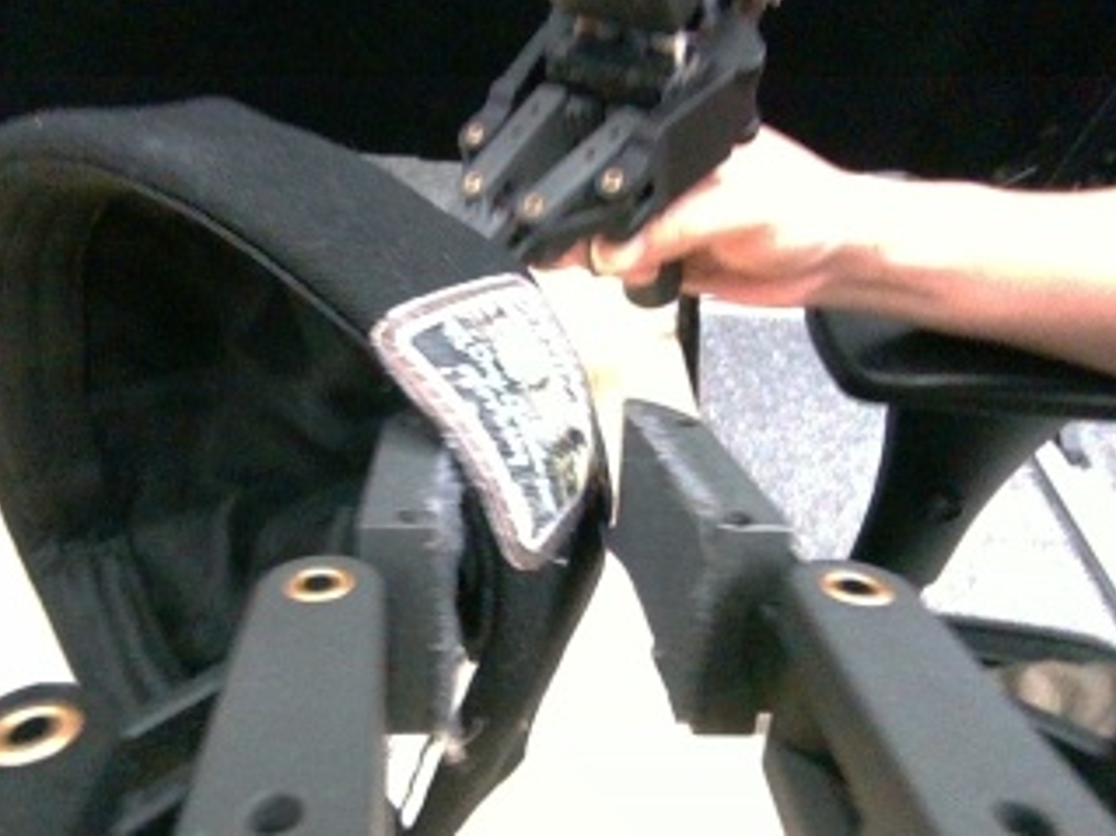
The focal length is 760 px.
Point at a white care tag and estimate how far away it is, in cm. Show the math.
Location: (474, 351)
Opposite edges: (439, 292), (576, 507)
Apparent size = √((576 − 439)² + (507 − 292)²) = 255 px
Actual size ≈ 3.2 cm
Depth = focal length × actual size ÷ apparent size = 760 × 3.2 ÷ 255 = 9.5 cm
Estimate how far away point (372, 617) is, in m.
0.064
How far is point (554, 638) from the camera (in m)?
0.100
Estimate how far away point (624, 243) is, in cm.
21.3
